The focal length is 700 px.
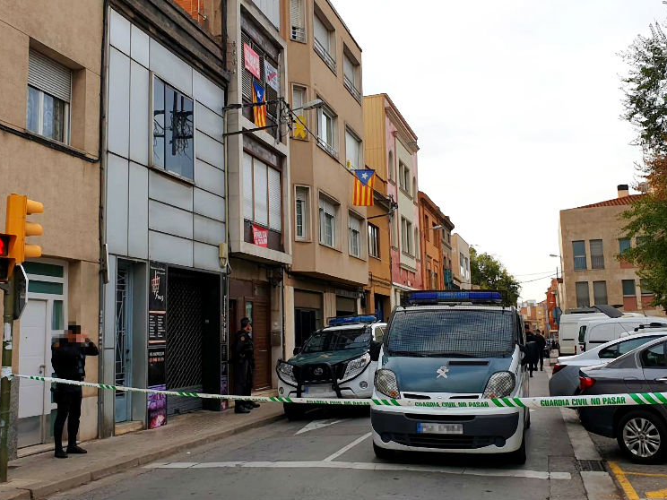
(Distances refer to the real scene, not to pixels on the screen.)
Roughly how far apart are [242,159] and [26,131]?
7.19 metres

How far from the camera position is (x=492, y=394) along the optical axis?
822cm

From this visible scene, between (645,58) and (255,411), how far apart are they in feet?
41.6

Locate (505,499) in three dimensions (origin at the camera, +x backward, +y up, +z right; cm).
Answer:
(-680, -243, 167)

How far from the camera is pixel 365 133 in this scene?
35475mm

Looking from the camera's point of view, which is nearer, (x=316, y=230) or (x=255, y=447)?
(x=255, y=447)

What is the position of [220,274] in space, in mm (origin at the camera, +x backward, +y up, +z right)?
(-16146, -569, -2620)

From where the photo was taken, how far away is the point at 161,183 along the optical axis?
45.9 feet

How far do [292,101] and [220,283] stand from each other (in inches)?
311

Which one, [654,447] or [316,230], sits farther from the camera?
[316,230]

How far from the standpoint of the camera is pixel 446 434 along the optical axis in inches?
314

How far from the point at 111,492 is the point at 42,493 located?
2.42 ft

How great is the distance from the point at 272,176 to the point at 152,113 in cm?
598

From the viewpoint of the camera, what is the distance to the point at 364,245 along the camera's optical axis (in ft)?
90.4

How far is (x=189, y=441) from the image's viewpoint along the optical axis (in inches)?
437

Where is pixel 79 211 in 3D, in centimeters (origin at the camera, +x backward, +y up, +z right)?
(-1147, 64, -417)

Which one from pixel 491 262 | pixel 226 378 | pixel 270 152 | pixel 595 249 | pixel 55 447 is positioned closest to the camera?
pixel 55 447

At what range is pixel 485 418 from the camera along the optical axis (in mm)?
7905

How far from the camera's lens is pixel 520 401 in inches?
304

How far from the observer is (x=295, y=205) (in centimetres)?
2100

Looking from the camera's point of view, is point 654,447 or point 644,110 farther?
point 644,110

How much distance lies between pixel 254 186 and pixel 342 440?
903cm

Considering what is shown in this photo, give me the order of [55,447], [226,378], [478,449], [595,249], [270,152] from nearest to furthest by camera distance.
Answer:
[478,449] → [55,447] → [226,378] → [270,152] → [595,249]
